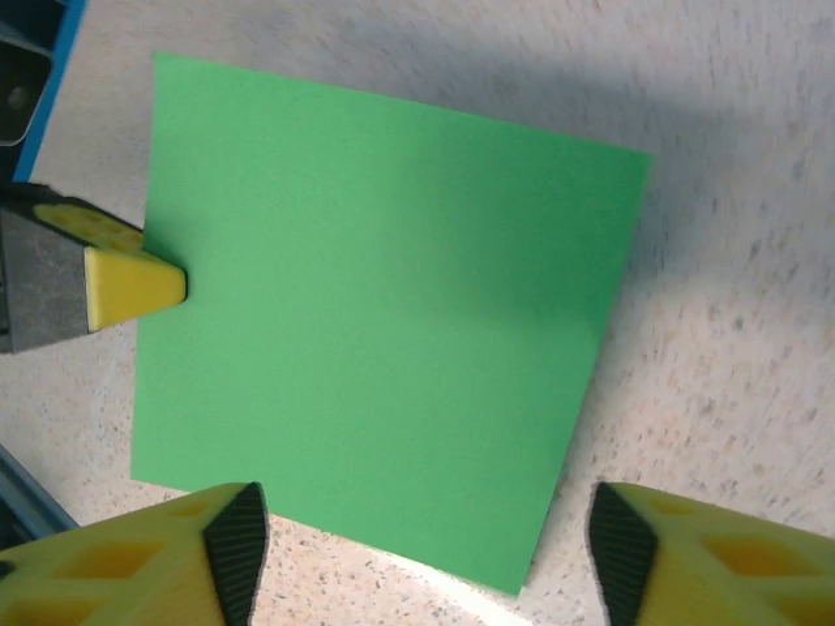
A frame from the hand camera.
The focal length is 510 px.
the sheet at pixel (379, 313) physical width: 0.173 meters
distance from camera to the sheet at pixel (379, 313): 0.211 meters
